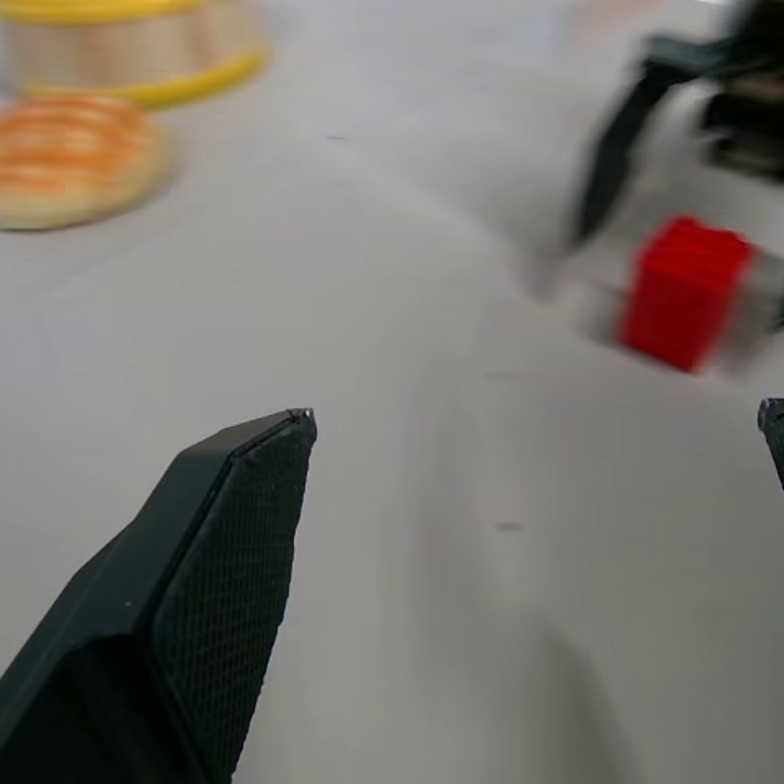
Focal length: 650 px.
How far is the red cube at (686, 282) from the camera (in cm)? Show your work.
True span: about 5.0 cm
Edges: (657, 356), (708, 227)
Apparent span = sqrt((708 - 657)^2 + (356 - 227)^2) = 139 px
Distance = focal length * true span / apparent span = 650 * 5.0 / 139 = 23.4 cm
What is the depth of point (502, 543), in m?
0.198
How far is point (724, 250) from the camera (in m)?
0.225
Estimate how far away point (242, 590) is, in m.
0.072
